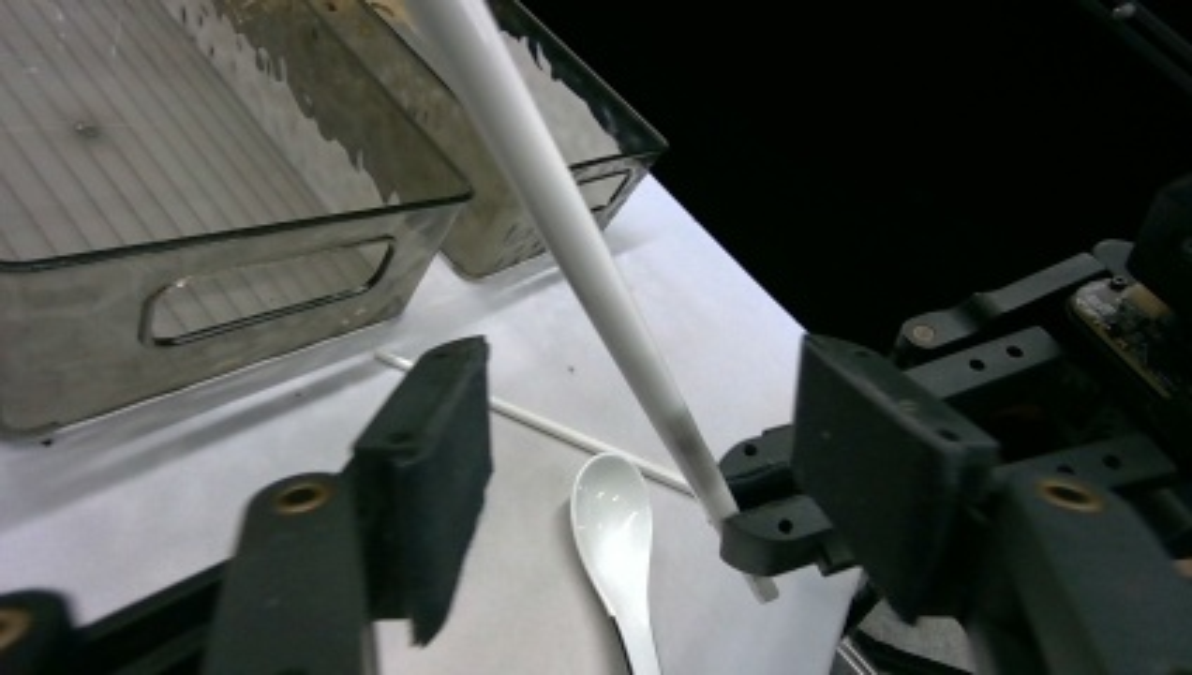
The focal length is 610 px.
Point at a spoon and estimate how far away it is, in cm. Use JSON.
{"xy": [611, 499], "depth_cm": 26.7}
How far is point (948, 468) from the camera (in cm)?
6.5
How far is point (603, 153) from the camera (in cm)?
42.0
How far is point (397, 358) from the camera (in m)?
0.266
